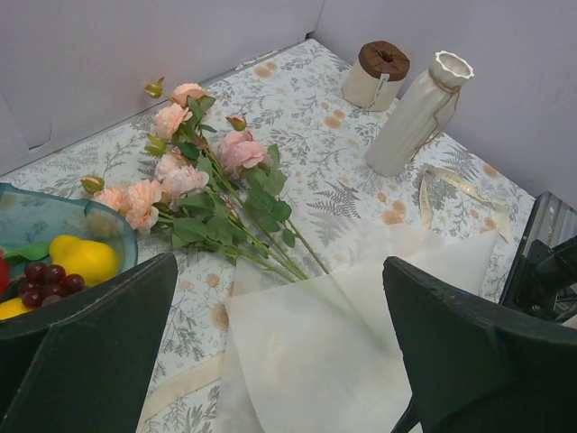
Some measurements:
Q: Distance from camera: which is greater, the surface at (137, 402) or the surface at (354, 341)?
A: surface at (354, 341)
Q: ok so the surface at (427, 356) and the surface at (47, 334), which one is further away from the camera in this shot
A: surface at (427, 356)
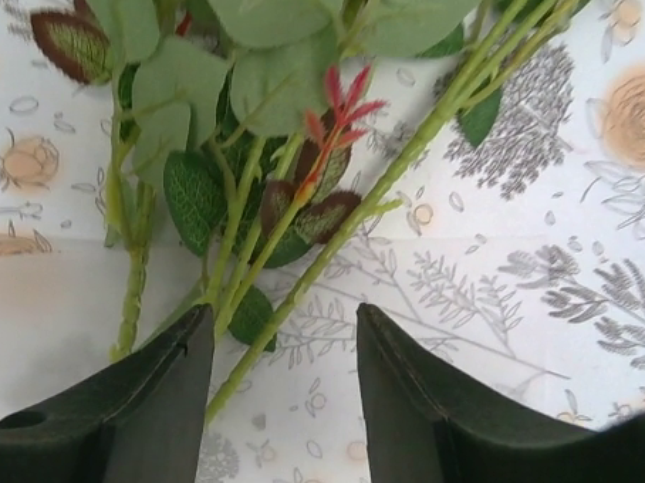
Q: Distance from camera: which is greater, the surface at (156, 381) or the surface at (246, 149)?
A: surface at (246, 149)
Q: ok so the surface at (607, 43) and the surface at (34, 112), which one is further away from the camera in this shot
A: surface at (607, 43)
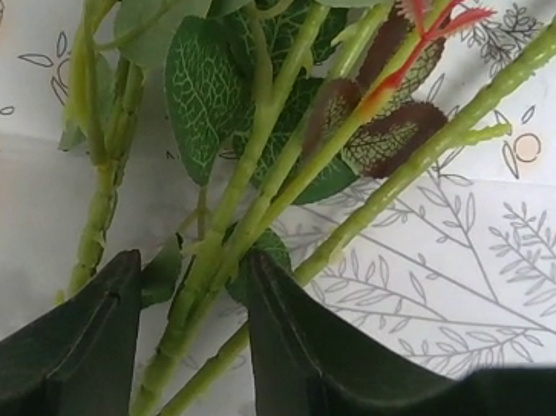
Q: Distance from camera: which is greater, the surface at (435, 98) or the surface at (302, 103)?
A: surface at (435, 98)
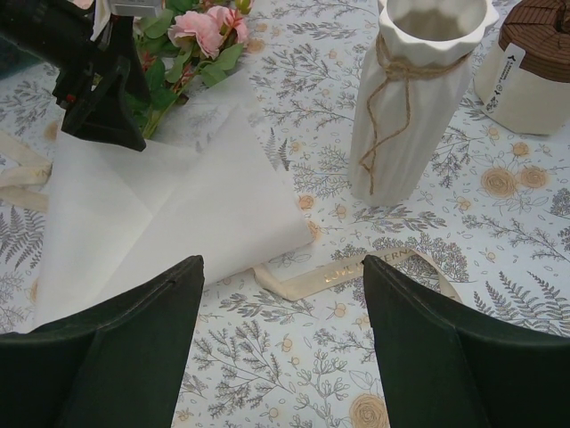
Q: Distance from camera: which is greater, the surface at (201, 72) or the surface at (495, 92)?
A: surface at (201, 72)
